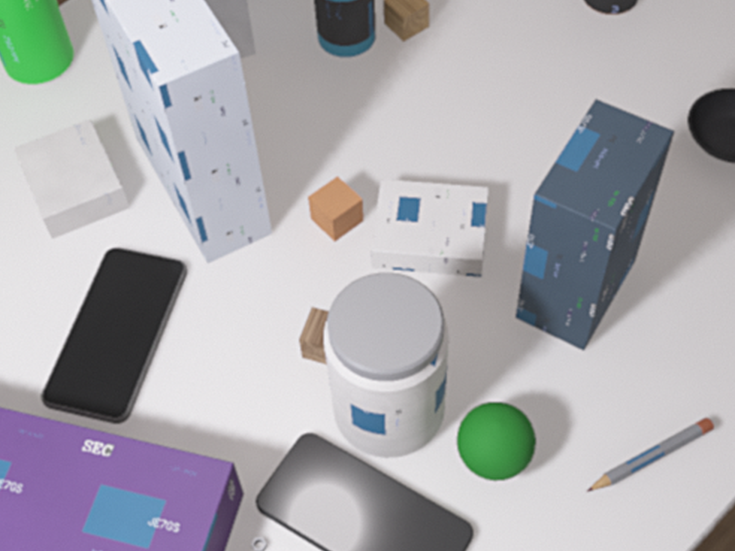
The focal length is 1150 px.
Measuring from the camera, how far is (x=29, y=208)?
984 millimetres

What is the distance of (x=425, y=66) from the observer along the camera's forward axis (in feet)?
3.462

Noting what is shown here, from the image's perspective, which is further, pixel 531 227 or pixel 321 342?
pixel 321 342

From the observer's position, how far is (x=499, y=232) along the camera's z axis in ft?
3.132

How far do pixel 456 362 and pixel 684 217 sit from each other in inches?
9.26

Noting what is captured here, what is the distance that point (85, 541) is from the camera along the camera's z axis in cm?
76.2

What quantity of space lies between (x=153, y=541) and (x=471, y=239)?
34.3 cm

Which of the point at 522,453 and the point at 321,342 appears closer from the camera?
the point at 522,453

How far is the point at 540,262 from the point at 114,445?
0.328 meters

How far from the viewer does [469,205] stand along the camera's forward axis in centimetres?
93.7

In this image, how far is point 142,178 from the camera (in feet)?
3.271

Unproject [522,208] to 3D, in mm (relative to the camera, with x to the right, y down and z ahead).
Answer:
(130, -56, 967)

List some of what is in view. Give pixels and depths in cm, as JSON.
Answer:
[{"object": "phone", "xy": [115, 335], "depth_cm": 90.4}, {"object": "ball", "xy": [496, 441], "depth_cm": 79.6}, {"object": "block", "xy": [407, 12], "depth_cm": 105.0}]

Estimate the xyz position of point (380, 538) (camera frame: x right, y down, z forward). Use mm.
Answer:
(9, 185, 809)

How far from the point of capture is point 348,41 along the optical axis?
3.432ft

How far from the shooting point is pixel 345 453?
845 mm

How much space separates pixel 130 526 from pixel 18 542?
7.5cm
